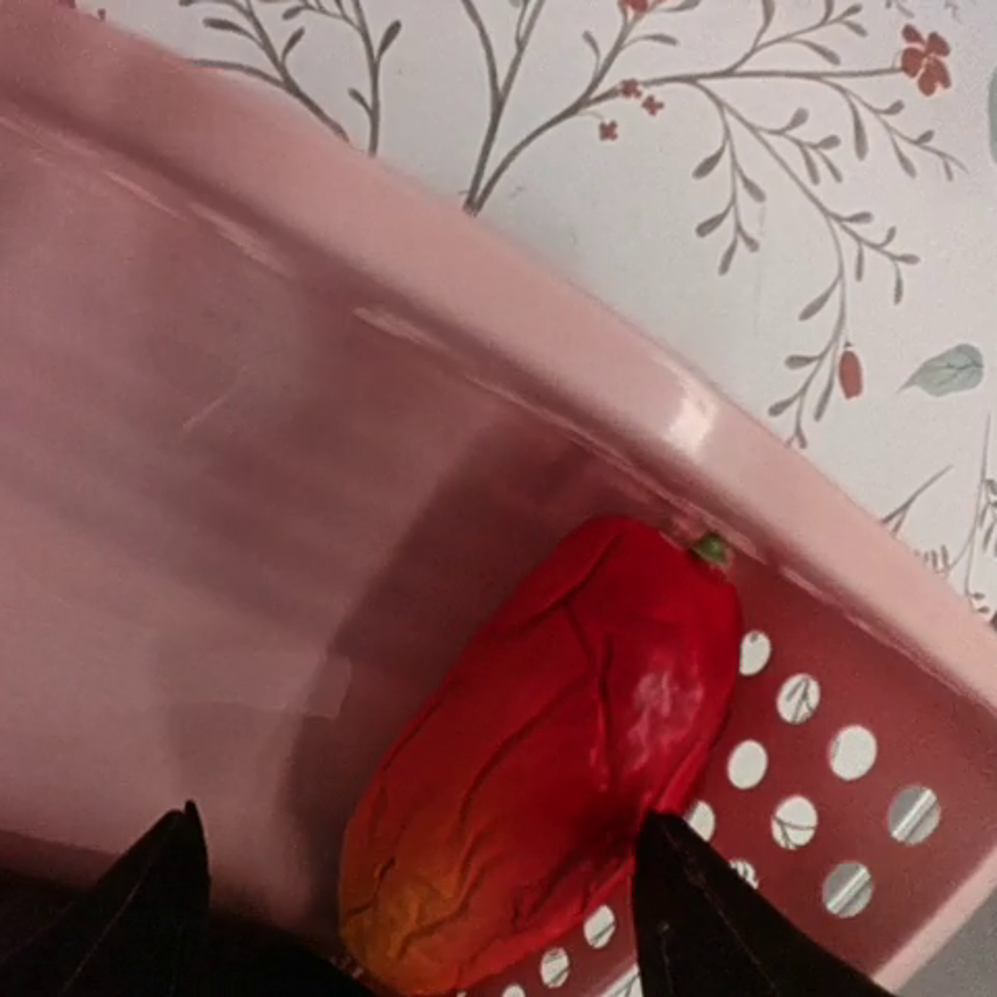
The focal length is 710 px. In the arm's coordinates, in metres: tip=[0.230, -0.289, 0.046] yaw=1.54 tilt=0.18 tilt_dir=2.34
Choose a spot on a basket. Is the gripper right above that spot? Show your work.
Basket: pixel (171, 430)
Spot straight below the gripper: (415, 820)
Error right in the image ≈ -0.037 m
Error up in the image ≈ 0.052 m
Image right, in the arm's axes = (cos(yaw), sin(yaw)) = (cos(1.54), sin(1.54)) = (0.031, 1.000)
Image up, in the arm's axes = (-sin(yaw), cos(yaw)) = (-1.000, 0.031)
Move = error right × image right + error up × image up = -0.037 × (0.031, 1.000) + 0.052 × (-1.000, 0.031) = (-0.053, -0.035) m
New position = tip + move = (0.230, -0.289) + (-0.053, -0.035) = (0.177, -0.324) m
Length of the move = √((-0.053)² + (-0.035)²) = 0.064 m
Lined up (within 0.02 m)? 0.064 ≥ 0.02, so no
